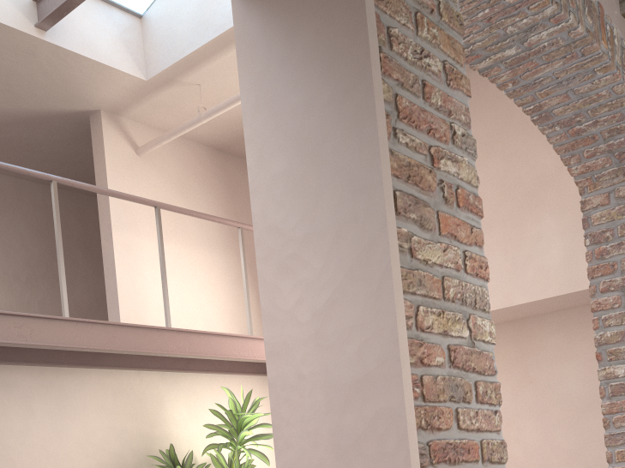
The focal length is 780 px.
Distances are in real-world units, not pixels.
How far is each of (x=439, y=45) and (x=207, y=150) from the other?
6.11m

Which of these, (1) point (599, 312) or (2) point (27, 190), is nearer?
(1) point (599, 312)

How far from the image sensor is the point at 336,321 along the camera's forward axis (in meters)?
1.74

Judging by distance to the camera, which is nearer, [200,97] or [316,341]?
[316,341]

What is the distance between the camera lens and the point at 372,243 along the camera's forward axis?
67.3 inches

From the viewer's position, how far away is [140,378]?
6.48m

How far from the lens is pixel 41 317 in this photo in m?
5.15

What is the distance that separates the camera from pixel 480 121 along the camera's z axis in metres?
6.93

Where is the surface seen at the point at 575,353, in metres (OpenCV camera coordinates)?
(2.28, 1.00, 6.66)

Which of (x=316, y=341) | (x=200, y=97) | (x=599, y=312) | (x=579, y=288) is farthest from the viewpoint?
(x=200, y=97)

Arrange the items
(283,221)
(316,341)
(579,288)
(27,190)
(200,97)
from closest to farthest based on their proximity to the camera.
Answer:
1. (316,341)
2. (283,221)
3. (579,288)
4. (200,97)
5. (27,190)

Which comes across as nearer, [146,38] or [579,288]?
[579,288]

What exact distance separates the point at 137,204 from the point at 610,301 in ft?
15.2

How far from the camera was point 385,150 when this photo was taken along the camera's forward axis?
5.75 ft

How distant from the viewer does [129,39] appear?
6.76m

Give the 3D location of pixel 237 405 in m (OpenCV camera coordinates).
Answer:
(-0.64, 1.40, 6.41)

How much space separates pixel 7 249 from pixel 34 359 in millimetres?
2496

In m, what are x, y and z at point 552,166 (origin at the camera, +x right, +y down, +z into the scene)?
(1.88, -0.51, 6.42)

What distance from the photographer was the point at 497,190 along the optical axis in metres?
6.70

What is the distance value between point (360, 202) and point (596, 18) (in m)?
1.76

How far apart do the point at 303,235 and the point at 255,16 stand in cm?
55

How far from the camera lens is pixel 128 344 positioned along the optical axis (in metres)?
5.63

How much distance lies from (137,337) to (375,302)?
14.1ft
